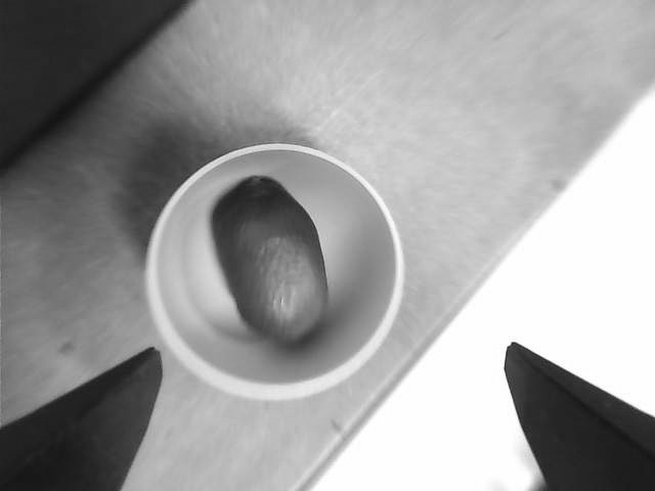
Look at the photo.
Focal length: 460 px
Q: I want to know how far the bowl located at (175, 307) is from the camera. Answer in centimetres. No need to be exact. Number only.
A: 22
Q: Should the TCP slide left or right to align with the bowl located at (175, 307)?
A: left
